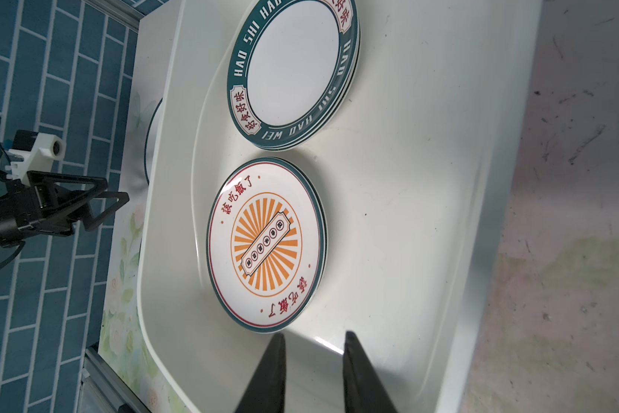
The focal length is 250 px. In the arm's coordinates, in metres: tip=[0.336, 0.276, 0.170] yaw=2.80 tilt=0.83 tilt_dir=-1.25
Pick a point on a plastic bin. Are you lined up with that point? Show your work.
Plastic bin: pixel (429, 200)
Where the gripper would land if lowered vertically: (403, 286)
Error right in the image ≈ 0.026 m
Error up in the image ≈ 0.069 m
Image right, in the arm's axes = (cos(yaw), sin(yaw)) = (cos(2.80), sin(2.80)) = (-0.942, 0.335)
Image up, in the arm's axes = (-sin(yaw), cos(yaw)) = (-0.335, -0.942)
Move = error right × image right + error up × image up = 0.026 × (-0.942, 0.335) + 0.069 × (-0.335, -0.942) = (-0.048, -0.056) m
Target = tip + move = (0.336, 0.276) + (-0.048, -0.056) = (0.288, 0.220) m
Length of the move = √((-0.048)² + (-0.056)²) = 0.074 m
Lined up (within 0.02 m)? 0.074 ≥ 0.02, so no
